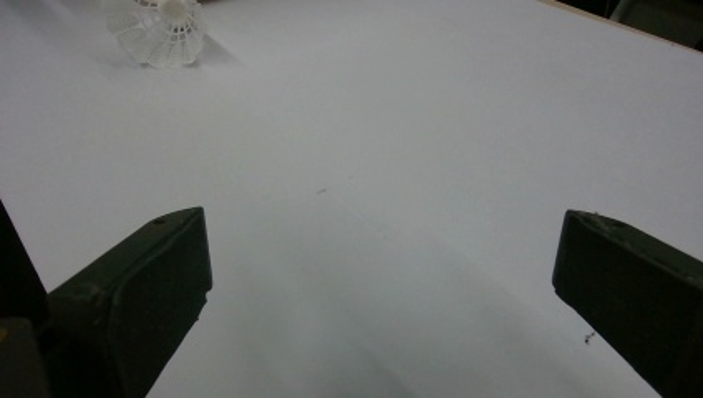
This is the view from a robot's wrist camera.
Question: Taking depth into account, what's the distance between the surface at 519,375 and the loose shuttlecock at 161,30?
(A) 52.2 centimetres
(B) 31.5 centimetres
Answer: (B) 31.5 centimetres

Question: Tell me which of the surface at 327,297 and the loose shuttlecock at 161,30 is more distant from the lens.
(A) the loose shuttlecock at 161,30
(B) the surface at 327,297
Answer: (A) the loose shuttlecock at 161,30

Question: What's the depth of the surface at 55,188 in this frame?
(A) 11.6 centimetres
(B) 17.8 centimetres
(C) 7.6 centimetres
Answer: (B) 17.8 centimetres

Question: How far back from the lens is the surface at 581,350?
(A) 25.7 centimetres
(B) 14.4 centimetres
Answer: (B) 14.4 centimetres

Question: Which is farther away in this picture, the surface at 247,138 or the surface at 519,375?
(A) the surface at 519,375
(B) the surface at 247,138
Answer: (B) the surface at 247,138

Question: i need the depth for the surface at 468,82
(A) 27.5 centimetres
(B) 41.4 centimetres
Answer: (A) 27.5 centimetres

Question: Estimate the distance that separates the surface at 426,179 and the surface at 327,297.
(A) 5.2 centimetres
(B) 9.0 centimetres
Answer: (B) 9.0 centimetres

